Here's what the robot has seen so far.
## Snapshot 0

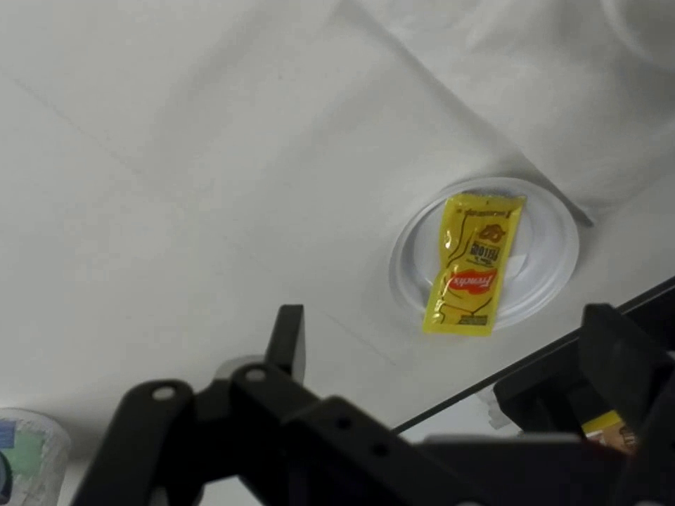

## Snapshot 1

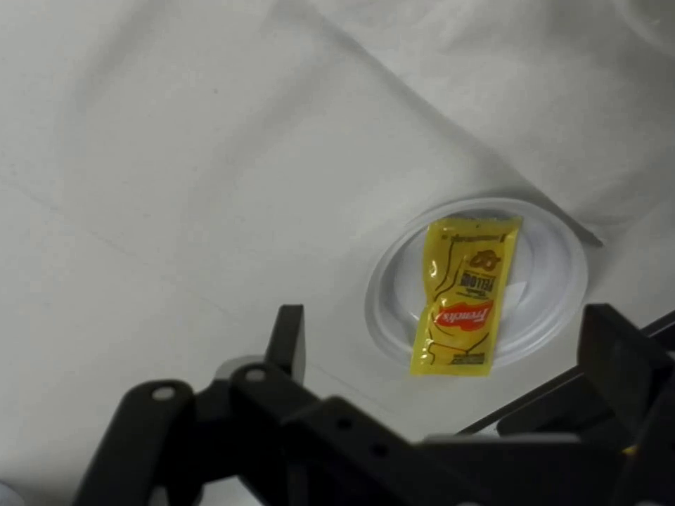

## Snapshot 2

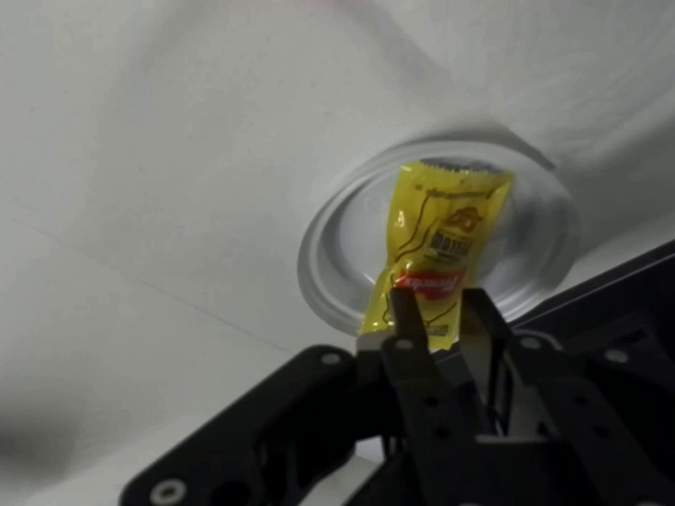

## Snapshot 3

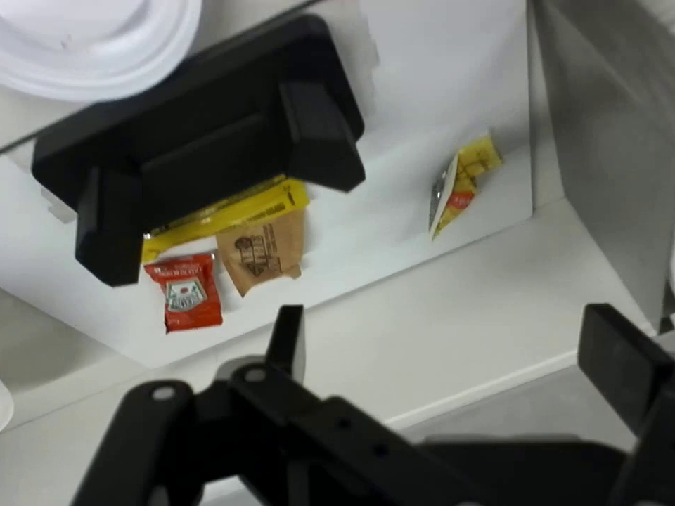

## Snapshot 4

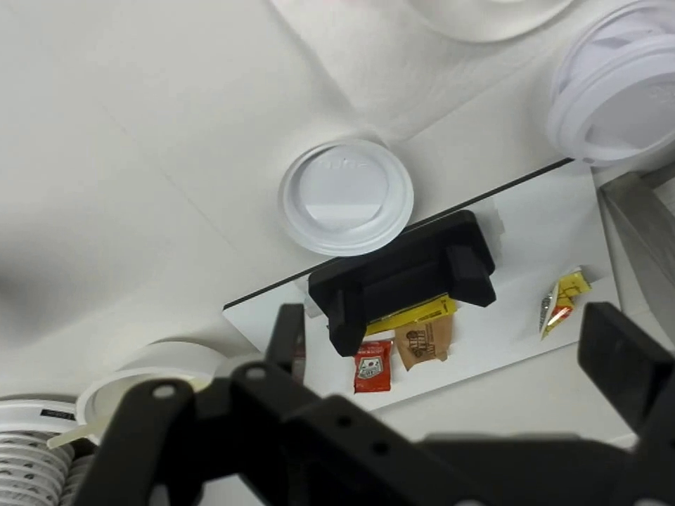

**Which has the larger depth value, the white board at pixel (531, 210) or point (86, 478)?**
I think the white board at pixel (531, 210).

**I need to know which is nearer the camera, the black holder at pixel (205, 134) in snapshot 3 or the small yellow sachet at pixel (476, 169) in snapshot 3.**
The black holder.

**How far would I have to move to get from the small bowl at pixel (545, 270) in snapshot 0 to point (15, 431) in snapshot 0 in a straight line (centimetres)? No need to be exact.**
Straight line: 31 cm.

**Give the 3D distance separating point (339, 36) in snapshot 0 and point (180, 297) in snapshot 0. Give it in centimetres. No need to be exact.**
Just about 15 cm.

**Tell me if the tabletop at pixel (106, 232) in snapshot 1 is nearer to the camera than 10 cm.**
nope

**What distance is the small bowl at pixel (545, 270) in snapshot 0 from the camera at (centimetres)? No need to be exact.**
Depth: 27 cm.

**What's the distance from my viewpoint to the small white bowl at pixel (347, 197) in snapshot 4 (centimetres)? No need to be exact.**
Roughly 36 cm.

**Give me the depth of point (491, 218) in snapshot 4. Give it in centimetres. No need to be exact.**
The depth is 37 cm.

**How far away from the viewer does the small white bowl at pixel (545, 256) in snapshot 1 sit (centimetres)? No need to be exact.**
I'd estimate 22 cm.

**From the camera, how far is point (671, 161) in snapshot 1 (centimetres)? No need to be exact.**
Maybe 20 cm.

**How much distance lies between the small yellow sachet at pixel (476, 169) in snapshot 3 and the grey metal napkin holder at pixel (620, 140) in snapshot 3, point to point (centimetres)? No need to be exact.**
About 8 cm, straight-line.

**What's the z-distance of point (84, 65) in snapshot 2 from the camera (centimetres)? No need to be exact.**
Roughly 13 cm.

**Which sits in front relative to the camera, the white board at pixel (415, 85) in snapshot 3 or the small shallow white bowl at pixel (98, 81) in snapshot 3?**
Looks like the small shallow white bowl.

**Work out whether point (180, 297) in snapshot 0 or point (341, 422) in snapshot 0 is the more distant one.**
That's point (180, 297) in snapshot 0.

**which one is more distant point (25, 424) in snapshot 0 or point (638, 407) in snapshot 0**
Point (25, 424) in snapshot 0 lies farther out.

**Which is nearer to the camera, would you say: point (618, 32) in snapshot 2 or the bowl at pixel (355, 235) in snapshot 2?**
That would be point (618, 32) in snapshot 2.

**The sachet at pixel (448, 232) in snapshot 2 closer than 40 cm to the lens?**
yep

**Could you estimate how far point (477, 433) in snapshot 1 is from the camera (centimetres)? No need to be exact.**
Maybe 29 cm.

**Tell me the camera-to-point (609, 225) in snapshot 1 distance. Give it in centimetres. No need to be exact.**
Around 22 cm.

